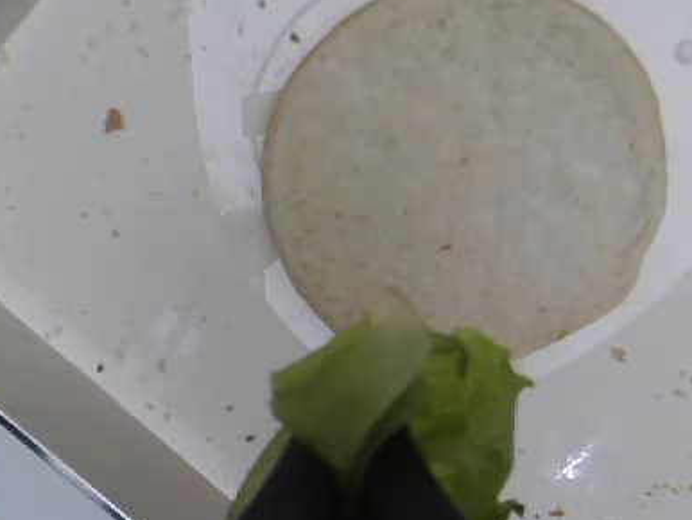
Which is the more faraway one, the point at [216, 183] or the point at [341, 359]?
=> point at [216, 183]
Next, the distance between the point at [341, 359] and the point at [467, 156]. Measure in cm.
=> 10.7
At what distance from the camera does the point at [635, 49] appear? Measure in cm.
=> 20.6
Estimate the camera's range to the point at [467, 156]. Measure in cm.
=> 20.5
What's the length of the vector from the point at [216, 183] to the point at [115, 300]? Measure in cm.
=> 4.5
